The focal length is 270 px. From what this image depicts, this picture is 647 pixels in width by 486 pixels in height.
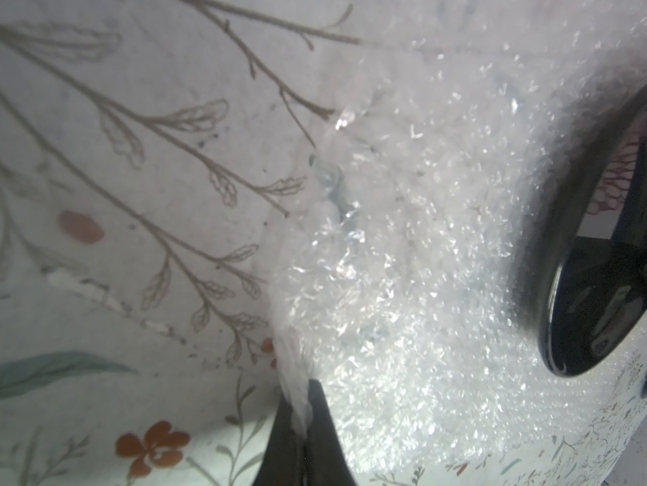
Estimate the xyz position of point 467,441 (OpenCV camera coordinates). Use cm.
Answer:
(8.9, 11.4, 17.1)

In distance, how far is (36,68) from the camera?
0.153 ft

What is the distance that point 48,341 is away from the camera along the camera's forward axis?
0.06 metres

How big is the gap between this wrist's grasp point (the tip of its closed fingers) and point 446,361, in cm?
7.3

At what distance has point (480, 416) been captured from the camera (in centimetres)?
16.9

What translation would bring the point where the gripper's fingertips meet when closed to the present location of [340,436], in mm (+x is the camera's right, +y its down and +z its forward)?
(10, 24, 16)

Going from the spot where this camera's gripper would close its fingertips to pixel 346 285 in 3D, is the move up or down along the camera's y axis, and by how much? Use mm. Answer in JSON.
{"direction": "up", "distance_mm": 36}

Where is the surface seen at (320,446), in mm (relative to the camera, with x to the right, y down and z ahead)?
(-1, 47, 67)

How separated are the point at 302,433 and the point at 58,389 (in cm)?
6.1

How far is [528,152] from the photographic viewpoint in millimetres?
117

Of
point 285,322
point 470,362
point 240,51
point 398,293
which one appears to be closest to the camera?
point 240,51

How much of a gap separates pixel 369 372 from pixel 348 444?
0.03 metres

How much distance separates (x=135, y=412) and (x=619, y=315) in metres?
0.25

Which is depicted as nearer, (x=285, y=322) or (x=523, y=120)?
(x=285, y=322)

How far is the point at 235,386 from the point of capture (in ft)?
0.27

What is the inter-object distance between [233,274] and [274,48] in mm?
53

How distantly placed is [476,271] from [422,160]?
6.0 cm

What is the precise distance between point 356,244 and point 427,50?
0.195ft

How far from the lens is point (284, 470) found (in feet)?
0.20

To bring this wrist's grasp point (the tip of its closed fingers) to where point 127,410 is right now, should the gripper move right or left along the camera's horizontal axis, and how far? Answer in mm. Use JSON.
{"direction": "left", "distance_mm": 49}

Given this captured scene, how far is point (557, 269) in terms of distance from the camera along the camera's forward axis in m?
0.13

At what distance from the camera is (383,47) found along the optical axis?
0.248ft

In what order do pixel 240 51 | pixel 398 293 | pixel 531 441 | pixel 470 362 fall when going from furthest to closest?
pixel 531 441 → pixel 470 362 → pixel 398 293 → pixel 240 51

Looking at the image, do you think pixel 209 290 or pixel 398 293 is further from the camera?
pixel 398 293

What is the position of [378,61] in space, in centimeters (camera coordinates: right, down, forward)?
(1.5, -4.8, 7.6)

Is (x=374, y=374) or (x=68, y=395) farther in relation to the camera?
(x=374, y=374)

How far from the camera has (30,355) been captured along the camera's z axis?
2.30 inches
